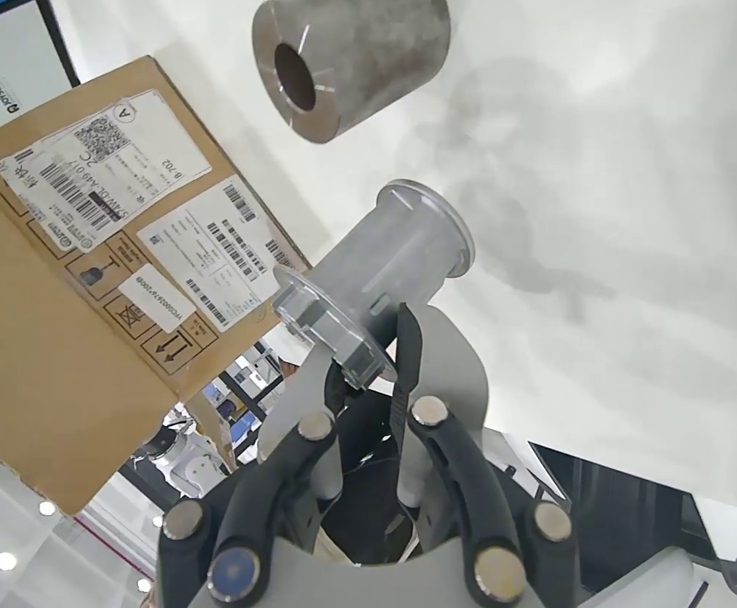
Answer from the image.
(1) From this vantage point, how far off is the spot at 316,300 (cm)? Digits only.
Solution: 11.4
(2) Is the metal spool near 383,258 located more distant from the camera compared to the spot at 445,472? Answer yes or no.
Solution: Yes
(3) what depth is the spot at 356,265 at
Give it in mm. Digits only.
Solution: 122
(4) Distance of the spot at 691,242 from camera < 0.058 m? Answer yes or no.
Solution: No
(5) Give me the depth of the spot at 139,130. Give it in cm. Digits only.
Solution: 27.3
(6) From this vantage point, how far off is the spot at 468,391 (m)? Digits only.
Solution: 0.093
